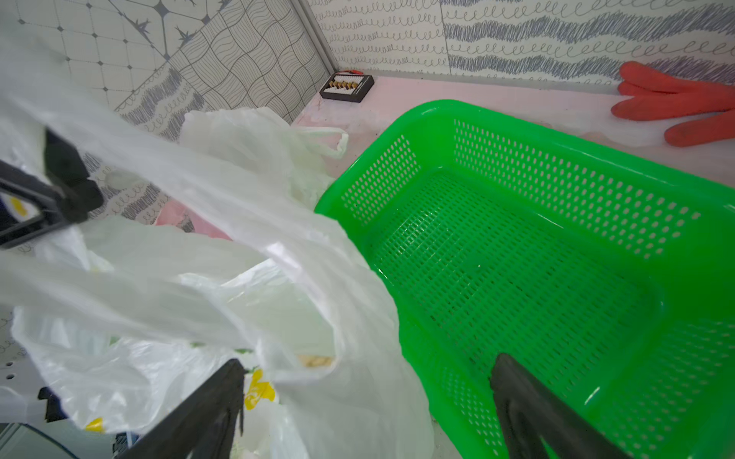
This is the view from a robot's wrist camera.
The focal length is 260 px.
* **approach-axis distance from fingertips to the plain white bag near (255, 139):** 9.7 inches
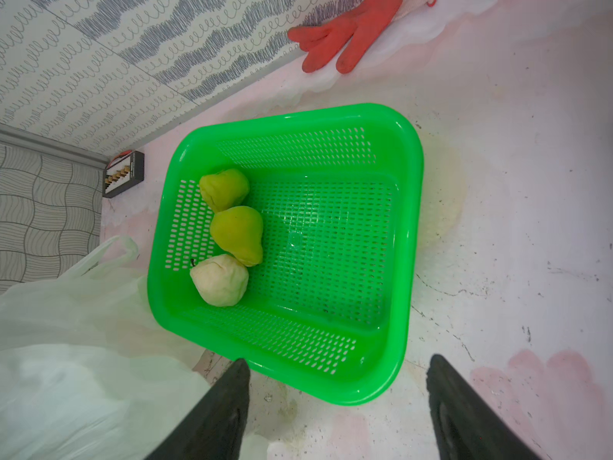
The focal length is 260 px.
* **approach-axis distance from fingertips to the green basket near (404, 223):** 5.3 inches
